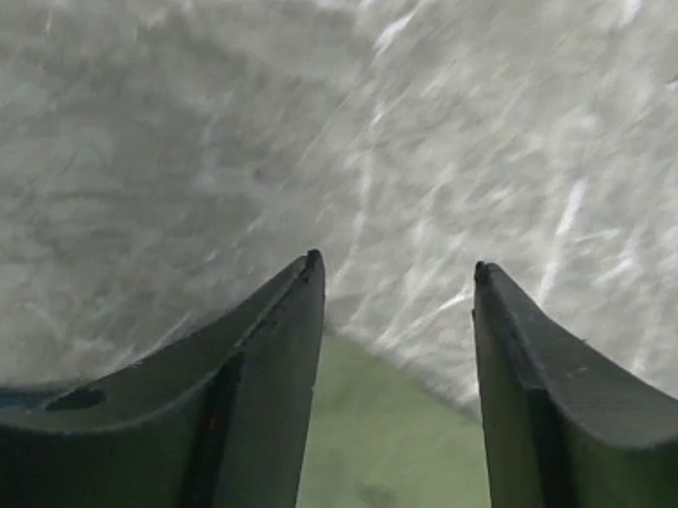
The green cloth at (384, 473) is at a depth of thirty-three centimetres.
